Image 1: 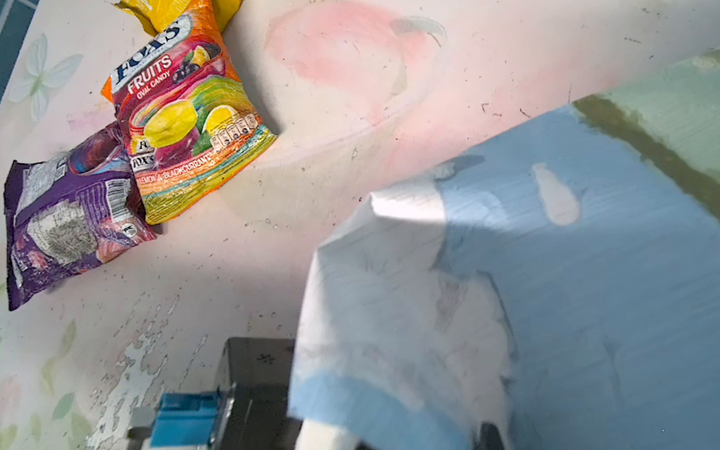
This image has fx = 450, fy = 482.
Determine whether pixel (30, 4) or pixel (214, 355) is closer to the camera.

Pixel (214, 355).

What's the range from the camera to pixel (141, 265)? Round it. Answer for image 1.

45 centimeters.

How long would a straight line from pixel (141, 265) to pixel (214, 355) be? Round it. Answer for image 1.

12 centimeters.

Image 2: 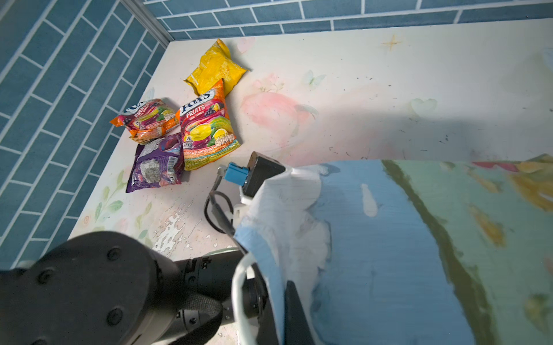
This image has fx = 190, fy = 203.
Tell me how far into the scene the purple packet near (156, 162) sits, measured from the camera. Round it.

40 centimeters.

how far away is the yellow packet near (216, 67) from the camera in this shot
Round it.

43 centimeters.

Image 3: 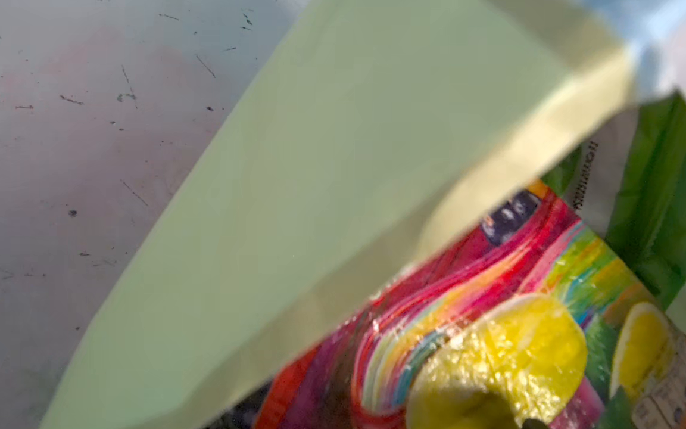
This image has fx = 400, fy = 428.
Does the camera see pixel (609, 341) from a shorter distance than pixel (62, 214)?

Yes.

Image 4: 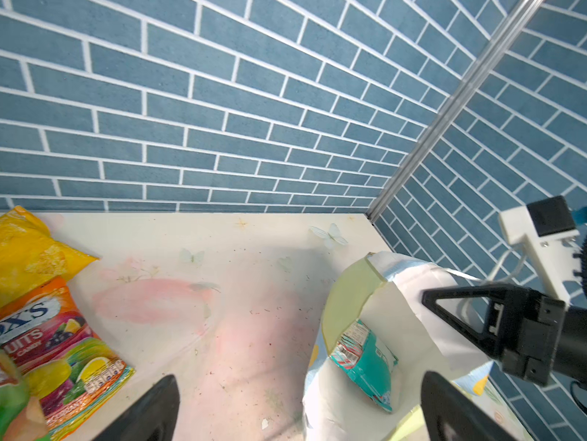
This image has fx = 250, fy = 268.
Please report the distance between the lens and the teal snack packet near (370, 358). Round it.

38 centimeters.

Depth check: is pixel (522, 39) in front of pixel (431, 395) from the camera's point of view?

No.

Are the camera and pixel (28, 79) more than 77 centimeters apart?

No.

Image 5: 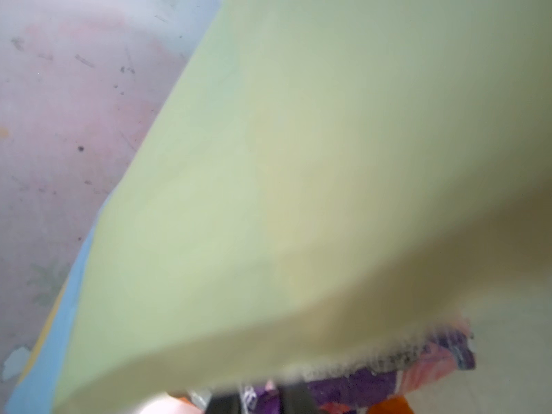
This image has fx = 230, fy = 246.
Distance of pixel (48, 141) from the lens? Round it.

12 centimeters.

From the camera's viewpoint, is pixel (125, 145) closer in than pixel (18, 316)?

No.

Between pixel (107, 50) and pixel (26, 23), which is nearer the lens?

Pixel (26, 23).

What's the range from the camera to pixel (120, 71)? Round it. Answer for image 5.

17 centimeters.

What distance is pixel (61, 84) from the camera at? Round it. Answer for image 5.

14 centimeters.

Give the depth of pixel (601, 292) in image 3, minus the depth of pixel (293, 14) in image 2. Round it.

-33 centimeters.

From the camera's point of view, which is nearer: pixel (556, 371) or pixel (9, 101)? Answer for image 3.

Pixel (556, 371).

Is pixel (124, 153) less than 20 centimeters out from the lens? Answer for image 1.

No.

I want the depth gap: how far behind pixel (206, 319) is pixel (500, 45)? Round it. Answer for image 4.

20 centimeters.

